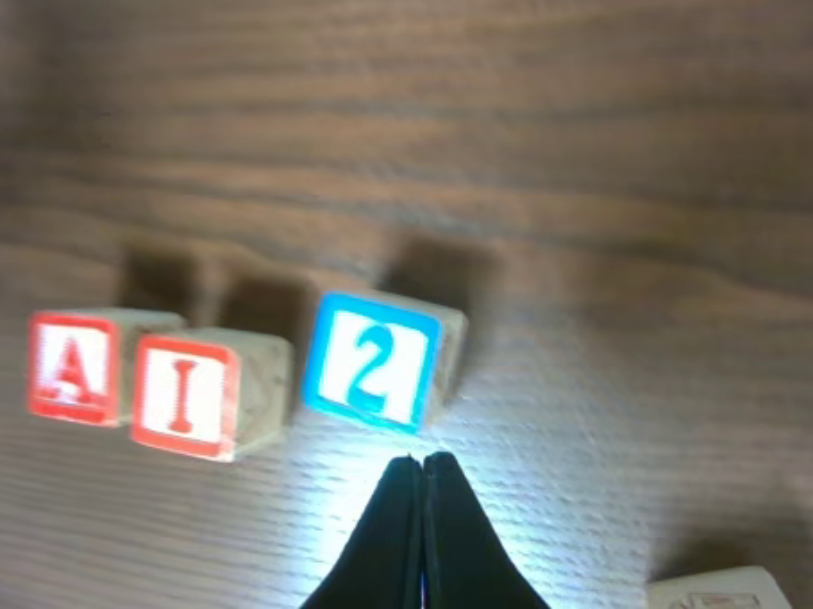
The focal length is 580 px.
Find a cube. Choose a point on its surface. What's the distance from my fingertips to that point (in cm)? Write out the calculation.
Where the fingertips would meet: at (413, 497), depth ≈ 9.5 cm
Cube: at (215, 370), depth ≈ 15.1 cm
Forward = object depth − fingertip depth = 15.1 − 9.5 = 5.6 cm
Right of the fingertips ≈ -5.2 cm
Down from the fingertips ≈ -1.2 cm
Total distance = √(forward² + right² + down²) = √(5.6² + (-5.2)² + (-1.2)²) = 7.7 cm
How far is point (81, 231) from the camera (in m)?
0.20
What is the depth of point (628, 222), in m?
0.15
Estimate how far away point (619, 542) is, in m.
0.15
